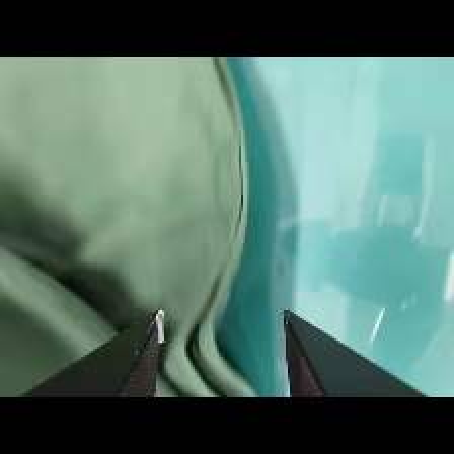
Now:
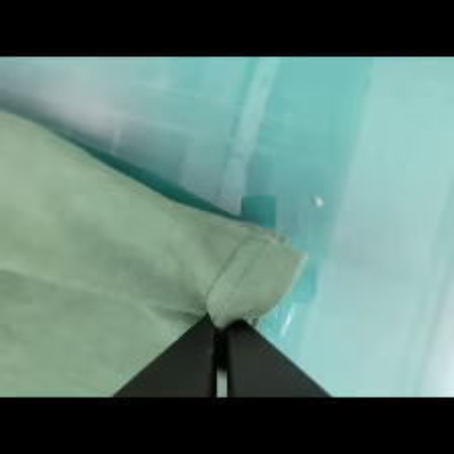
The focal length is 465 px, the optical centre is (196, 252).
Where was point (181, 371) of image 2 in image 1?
on the gripper
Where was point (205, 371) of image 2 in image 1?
on the gripper
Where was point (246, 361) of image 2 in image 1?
on the gripper
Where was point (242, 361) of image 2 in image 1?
on the gripper
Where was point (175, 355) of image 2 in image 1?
on the gripper
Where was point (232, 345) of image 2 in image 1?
on the gripper
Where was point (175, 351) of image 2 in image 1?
on the gripper
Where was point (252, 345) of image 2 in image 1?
on the gripper
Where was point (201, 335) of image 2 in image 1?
on the gripper
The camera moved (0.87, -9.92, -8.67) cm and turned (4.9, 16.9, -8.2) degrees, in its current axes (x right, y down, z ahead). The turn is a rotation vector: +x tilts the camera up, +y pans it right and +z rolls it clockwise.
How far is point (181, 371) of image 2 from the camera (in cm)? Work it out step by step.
Match in image 1: it moves with the camera, so can't triangulate
Depth ≈ 11.7 cm
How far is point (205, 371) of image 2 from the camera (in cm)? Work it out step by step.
Match in image 1: it moves with the camera, so can't triangulate
Depth ≈ 11.7 cm
